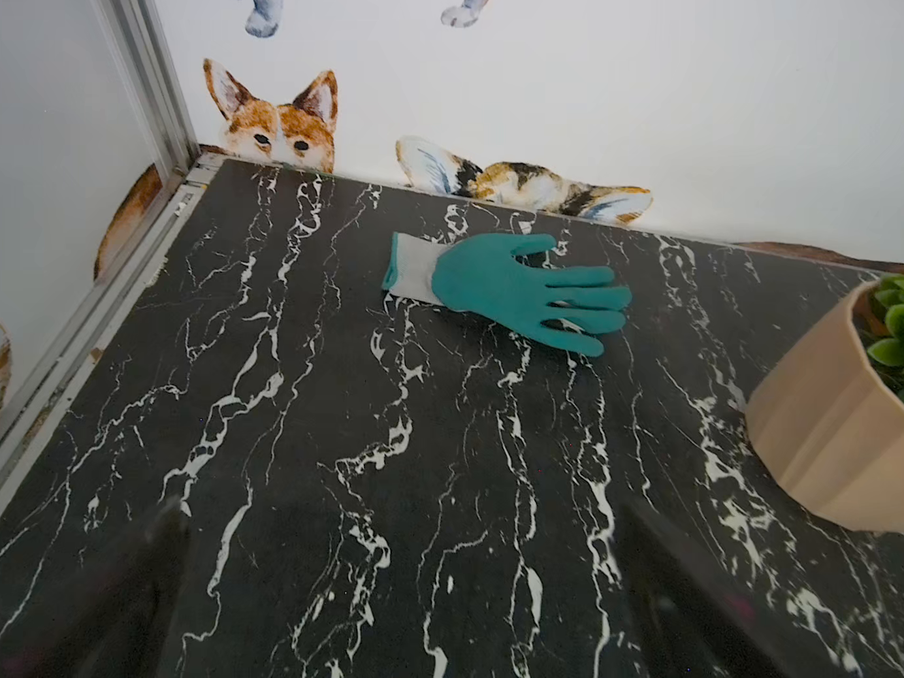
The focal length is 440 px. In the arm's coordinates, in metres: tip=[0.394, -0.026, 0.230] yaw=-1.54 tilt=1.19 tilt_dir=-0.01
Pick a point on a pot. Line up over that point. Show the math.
Pot: pixel (848, 451)
Where the gripper would land: (366, 626)
Offset right in the image: about 0.285 m
Offset up in the image: about 0.076 m
Image right, in the arm's axes = (cos(yaw), sin(yaw)) = (cos(-1.54), sin(-1.54)) = (0.031, -1.000)
Image up, in the arm's axes = (-sin(yaw), cos(yaw)) = (1.000, 0.031)
Move = offset right * image right + offset up * image up = 0.285 * (0.031, -1.000) + 0.076 * (1.000, 0.031) = (0.085, -0.283) m
New position = tip + move = (0.394, -0.026) + (0.085, -0.283) = (0.479, -0.309) m
Length of the move = sqrt(0.085^2 + (-0.283)^2) = 0.295 m
Already lined up (within 0.02 m)? 0.295 >= 0.02, so no
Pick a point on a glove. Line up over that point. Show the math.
Glove: pixel (466, 276)
Where the gripper would land: (366, 626)
Offset right in the image: about 0.073 m
Offset up in the image: about 0.239 m
Image right, in the arm's axes = (cos(yaw), sin(yaw)) = (cos(-1.54), sin(-1.54)) = (0.031, -1.000)
Image up, in the arm's axes = (-sin(yaw), cos(yaw)) = (1.000, 0.031)
Move = offset right * image right + offset up * image up = 0.073 * (0.031, -1.000) + 0.239 * (1.000, 0.031) = (0.241, -0.066) m
New position = tip + move = (0.394, -0.026) + (0.241, -0.066) = (0.635, -0.092) m
Length of the move = sqrt(0.241^2 + (-0.066)^2) = 0.250 m
Already lined up (within 0.02 m)? 0.250 >= 0.02, so no
